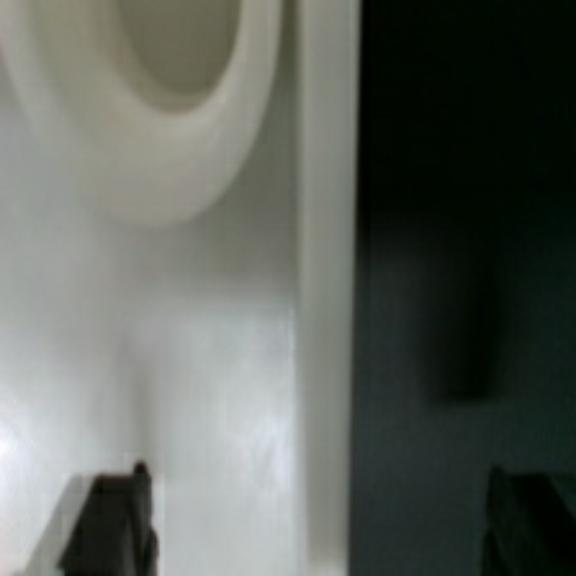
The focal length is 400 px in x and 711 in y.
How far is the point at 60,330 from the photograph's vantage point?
112mm

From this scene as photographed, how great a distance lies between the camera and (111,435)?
0.390 ft

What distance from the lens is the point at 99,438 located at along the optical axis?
4.67 inches

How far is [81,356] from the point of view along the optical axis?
114mm

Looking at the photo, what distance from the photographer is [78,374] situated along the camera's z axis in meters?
0.12

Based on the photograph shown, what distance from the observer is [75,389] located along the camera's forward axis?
0.380 feet
